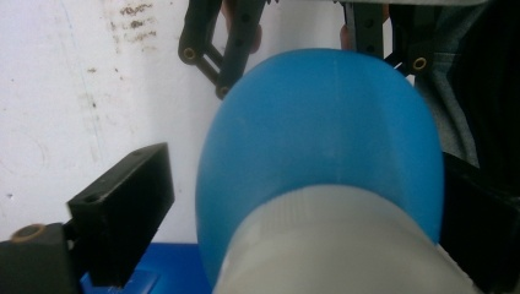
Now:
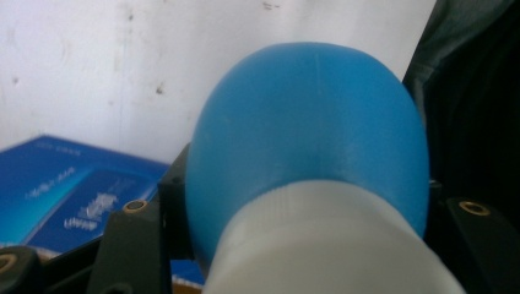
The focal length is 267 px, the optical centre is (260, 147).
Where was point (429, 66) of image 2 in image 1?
[447, 52]
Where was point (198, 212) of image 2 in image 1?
moved
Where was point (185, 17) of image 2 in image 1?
[146, 88]
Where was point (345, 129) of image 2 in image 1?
moved
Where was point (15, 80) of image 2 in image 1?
[9, 195]
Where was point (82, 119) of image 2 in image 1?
hidden
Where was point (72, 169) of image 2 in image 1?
hidden
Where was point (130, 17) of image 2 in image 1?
[94, 105]
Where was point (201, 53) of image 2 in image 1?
[172, 119]
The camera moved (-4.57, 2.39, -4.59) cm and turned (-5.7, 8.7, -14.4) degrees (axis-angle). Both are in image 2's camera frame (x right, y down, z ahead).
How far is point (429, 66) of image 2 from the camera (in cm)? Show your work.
In image 1: (447, 52)
Lens distortion: small
Without the rotation = (447, 52) rotated by (5.7, -8.7, 14.4) degrees = (416, 74)
Parallax in x = 416 − 429 = -13 px
Pixels from centre = 416 − 260 = 156 px
Depth = (focal length × move right − pixels from centre × move ahead) / parallax = (267 × (-4.57) − 156 × (-4.59)) / (-13) = (-1220.19 − (-716.04)) / (-13) = -504.15 / (-13) = 38.8 cm
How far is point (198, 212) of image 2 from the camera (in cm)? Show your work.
In image 1: it moved, so can't triangulate
Depth ≈ 8.4 cm
